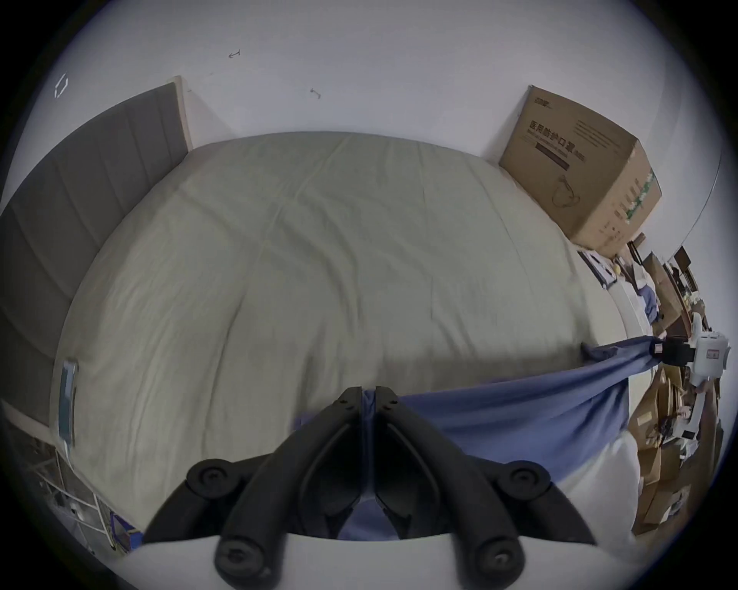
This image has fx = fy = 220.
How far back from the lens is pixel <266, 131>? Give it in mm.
686
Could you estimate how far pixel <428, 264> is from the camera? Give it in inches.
13.2
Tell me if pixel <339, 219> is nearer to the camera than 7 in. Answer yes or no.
No
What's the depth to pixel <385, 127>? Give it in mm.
746
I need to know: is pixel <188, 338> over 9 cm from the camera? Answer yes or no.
Yes
